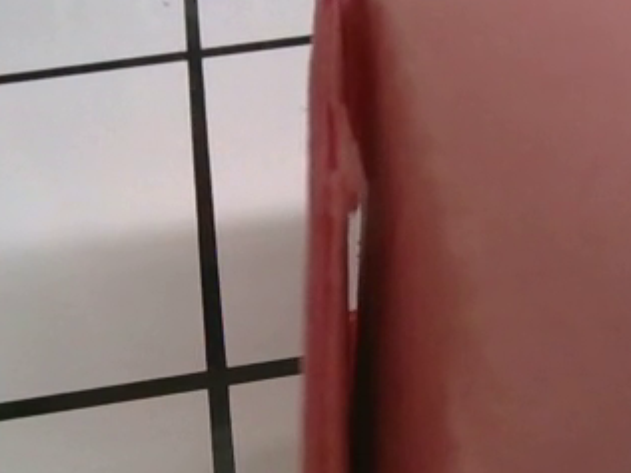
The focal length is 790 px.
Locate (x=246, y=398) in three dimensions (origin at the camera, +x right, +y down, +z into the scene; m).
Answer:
(-0.013, 0.031, 0.151)

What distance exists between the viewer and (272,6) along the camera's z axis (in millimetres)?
228

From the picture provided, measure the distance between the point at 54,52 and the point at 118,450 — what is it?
12.2cm

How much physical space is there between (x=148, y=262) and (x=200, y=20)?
0.09 m

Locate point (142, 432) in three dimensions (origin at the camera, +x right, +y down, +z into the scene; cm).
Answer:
(-3.2, 3.6, 14.8)

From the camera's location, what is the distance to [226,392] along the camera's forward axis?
0.15 meters

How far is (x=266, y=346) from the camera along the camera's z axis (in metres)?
0.16

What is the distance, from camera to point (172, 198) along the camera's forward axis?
184 mm

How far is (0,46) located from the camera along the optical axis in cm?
22.4

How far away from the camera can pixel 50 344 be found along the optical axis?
161mm

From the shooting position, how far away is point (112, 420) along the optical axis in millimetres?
150

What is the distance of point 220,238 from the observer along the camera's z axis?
176 millimetres

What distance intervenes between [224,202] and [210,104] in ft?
0.11

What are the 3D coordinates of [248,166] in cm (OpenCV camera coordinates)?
(-1.6, -1.6, 18.9)

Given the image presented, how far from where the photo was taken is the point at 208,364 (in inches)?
6.15
